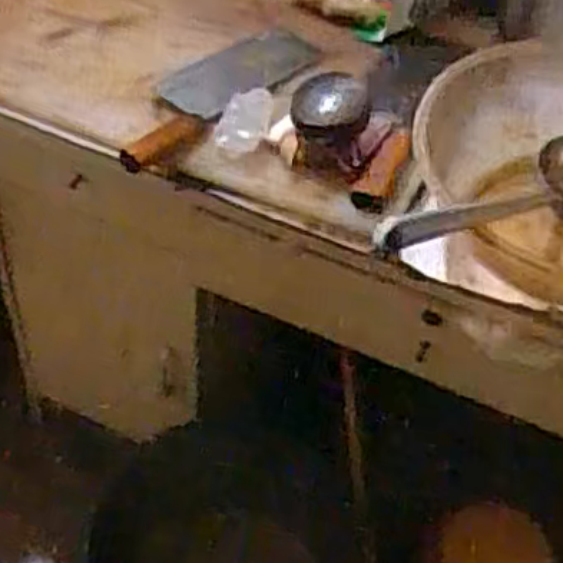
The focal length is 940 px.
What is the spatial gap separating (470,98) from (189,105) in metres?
0.278

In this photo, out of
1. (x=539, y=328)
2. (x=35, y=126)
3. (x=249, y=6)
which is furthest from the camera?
(x=249, y=6)

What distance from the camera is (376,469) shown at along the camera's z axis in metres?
1.267

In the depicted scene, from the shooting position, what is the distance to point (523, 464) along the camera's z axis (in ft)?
3.805

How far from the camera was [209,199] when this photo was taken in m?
0.907

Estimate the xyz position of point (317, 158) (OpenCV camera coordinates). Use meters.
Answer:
(0.033, -0.115, 0.865)

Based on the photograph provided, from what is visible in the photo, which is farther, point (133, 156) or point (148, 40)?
point (148, 40)

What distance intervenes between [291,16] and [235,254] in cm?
28.3

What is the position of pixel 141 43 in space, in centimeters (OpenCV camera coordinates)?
(-15.3, -26.0, 100.1)

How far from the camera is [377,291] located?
89.7 cm

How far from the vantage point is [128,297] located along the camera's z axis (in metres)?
1.189

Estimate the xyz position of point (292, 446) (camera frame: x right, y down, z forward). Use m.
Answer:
(0.015, 0.226, 1.324)

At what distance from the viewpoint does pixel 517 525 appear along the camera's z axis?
1.177 meters

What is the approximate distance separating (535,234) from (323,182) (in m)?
0.199

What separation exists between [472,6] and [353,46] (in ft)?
0.487

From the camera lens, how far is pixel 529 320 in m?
0.836

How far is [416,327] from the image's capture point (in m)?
0.905

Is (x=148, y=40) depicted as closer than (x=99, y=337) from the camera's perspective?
Yes

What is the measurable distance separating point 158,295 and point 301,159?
1.127ft

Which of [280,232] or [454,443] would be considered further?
[454,443]

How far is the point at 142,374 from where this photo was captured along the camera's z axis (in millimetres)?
1301

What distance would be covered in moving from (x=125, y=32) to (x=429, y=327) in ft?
1.520

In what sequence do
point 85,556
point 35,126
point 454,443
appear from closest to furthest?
point 35,126 < point 454,443 < point 85,556
